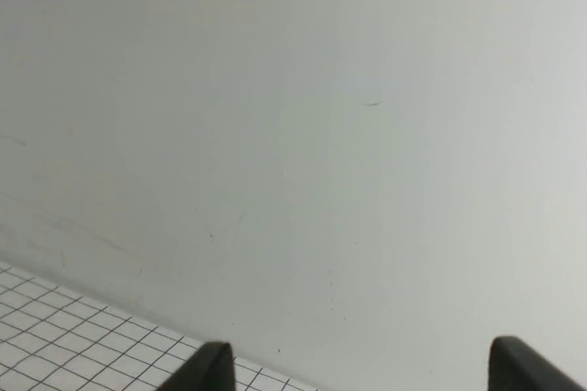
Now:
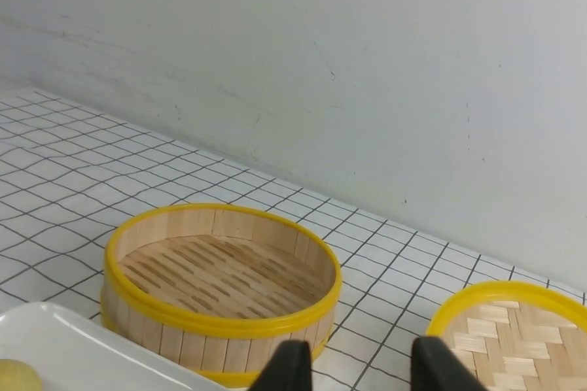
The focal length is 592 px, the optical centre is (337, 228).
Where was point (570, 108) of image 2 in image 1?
[412, 284]
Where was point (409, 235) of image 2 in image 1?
[281, 385]
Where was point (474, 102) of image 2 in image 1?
[334, 273]
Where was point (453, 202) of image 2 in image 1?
[320, 354]
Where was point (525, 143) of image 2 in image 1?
[377, 309]
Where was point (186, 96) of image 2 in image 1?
[72, 246]
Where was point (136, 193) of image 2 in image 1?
[15, 363]
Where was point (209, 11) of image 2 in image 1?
[94, 175]
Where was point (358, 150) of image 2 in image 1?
[235, 305]
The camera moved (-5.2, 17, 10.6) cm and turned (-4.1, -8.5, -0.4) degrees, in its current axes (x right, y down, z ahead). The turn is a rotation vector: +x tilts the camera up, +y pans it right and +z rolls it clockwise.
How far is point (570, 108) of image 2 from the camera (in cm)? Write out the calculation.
In image 1: (412, 284)
Lens distortion: small
Without the rotation = (412, 284) rotated by (4.1, 8.5, 0.4) degrees = (503, 243)
Parallax in y = 243 - 108 = 135 px
Pixels from centre = 243 - 228 = 15 px
Depth = (focal length * move down - pixels from centre * move ahead) / parallax = (592 * 17 - 15 * 10.6) / 135 = (10064 - 159) / 135 = 9905 / 135 = 73.4 cm
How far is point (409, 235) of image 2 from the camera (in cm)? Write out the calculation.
In image 1: (281, 385)
Lens distortion: small
Without the rotation = (281, 385) rotated by (4.1, 8.5, 0.4) degrees = (368, 340)
Parallax in y = 340 - 235 = 105 px
Pixels from centre = 340 - 228 = 112 px
Depth = (focal length * move down - pixels from centre * move ahead) / parallax = (592 * 17 - 112 * 10.6) / 105 = (10064 - 1187.2) / 105 = 8876.8 / 105 = 84.5 cm
